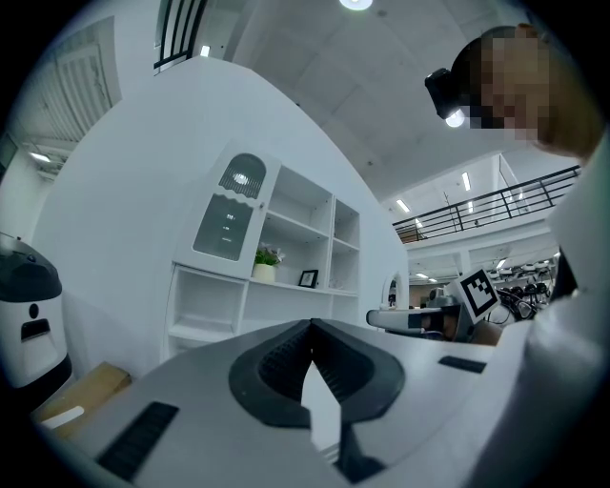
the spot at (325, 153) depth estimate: 4.7 feet.
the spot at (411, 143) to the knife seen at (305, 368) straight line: No knife visible.
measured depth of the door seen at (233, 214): 1.8 feet.
